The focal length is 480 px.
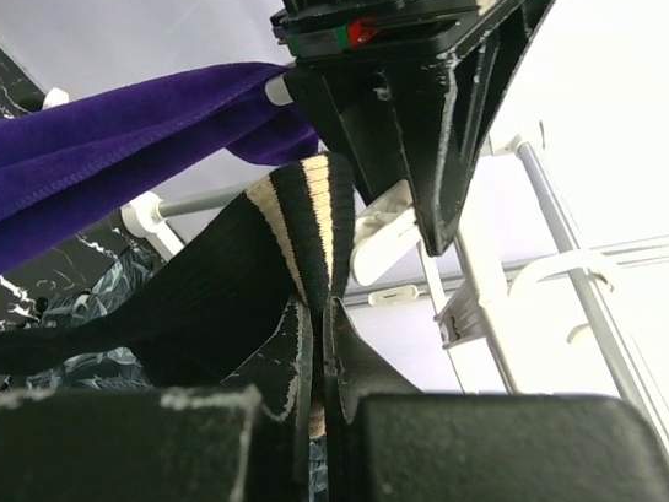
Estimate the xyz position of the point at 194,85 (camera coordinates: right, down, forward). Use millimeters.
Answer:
(-68, -81, 231)

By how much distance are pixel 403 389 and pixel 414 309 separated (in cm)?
82.7

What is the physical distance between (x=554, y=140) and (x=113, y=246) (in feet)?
1.872

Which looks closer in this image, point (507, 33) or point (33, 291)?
point (507, 33)

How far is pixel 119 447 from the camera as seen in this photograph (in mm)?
31

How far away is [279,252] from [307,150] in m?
0.135

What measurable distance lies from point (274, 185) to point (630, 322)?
0.859ft

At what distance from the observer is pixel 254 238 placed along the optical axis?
5.51 inches

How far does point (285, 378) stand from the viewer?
0.083m

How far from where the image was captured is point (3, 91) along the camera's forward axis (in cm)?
48.3

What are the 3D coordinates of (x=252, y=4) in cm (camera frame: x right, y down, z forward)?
(-8.8, -26.2, 50.2)

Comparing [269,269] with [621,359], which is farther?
[621,359]

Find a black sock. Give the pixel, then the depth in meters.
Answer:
(300, 221), 0.133 meters

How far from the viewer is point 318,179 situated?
13.5cm

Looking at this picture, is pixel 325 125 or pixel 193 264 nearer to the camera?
pixel 193 264

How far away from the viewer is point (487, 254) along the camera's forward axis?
0.192m

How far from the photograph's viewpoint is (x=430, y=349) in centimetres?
85.0

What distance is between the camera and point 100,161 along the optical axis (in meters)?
0.230
